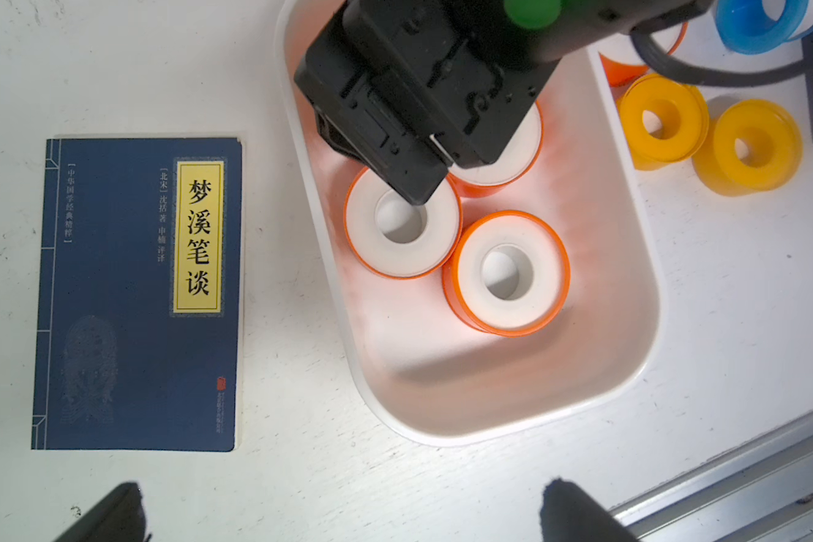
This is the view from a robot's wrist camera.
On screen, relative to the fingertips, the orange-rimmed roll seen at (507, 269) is higher.
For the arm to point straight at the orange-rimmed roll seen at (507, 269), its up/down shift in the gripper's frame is 1.3 inches down.
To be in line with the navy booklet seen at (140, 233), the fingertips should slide 5.4 inches to the left.
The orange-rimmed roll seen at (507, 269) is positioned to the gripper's right.
